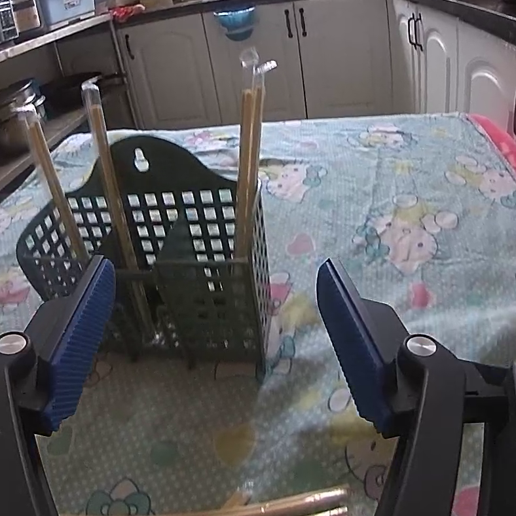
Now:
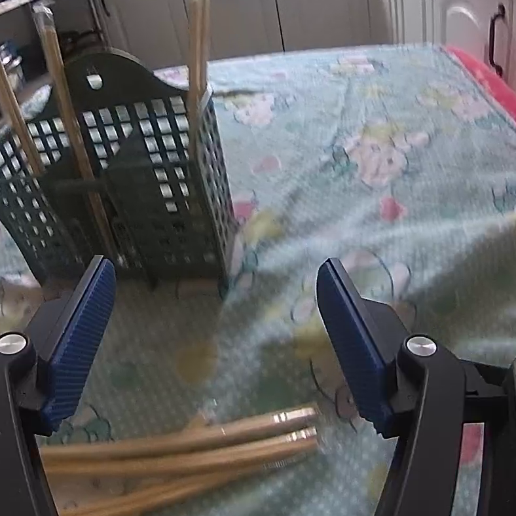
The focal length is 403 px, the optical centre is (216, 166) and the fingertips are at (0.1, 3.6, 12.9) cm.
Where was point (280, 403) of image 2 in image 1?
[314, 485]
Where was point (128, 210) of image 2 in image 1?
[169, 289]
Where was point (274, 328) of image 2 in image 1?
[312, 416]
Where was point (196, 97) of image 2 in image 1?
[245, 193]
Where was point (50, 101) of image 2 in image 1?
[93, 178]
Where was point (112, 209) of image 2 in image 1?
[156, 295]
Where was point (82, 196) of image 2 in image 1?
[126, 284]
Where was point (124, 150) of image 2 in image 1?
[169, 238]
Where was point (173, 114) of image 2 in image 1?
[219, 204]
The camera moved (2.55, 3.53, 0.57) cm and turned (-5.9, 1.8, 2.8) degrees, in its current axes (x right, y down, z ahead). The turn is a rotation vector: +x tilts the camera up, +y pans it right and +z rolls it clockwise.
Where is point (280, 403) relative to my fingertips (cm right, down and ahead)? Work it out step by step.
Match in image 1: (314, 485)
Lens distortion: too large to triangulate
Depth by eye ~ 19.3 cm
Right of the camera ~ 3.5 cm
Down from the camera ~ 13.2 cm
Offset = (right, down, depth) - fingertips = (3.5, 13.2, 19.3) - (0.1, 3.6, 12.9) = (3.4, 9.6, 6.4) cm
Would the fingertips close on that exact spot? no
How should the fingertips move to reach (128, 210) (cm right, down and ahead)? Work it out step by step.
Match in image 1: (169, 289)
Lens distortion: too large to triangulate
Depth by eye ~ 25.8 cm
Right of the camera ~ -5.8 cm
Down from the camera ~ 2.9 cm
Offset = (right, down, depth) - fingertips = (-5.8, 2.9, 25.8) - (0.1, 3.6, 12.9) = (-5.9, -0.7, 12.9) cm
Would the fingertips close on that exact spot? no
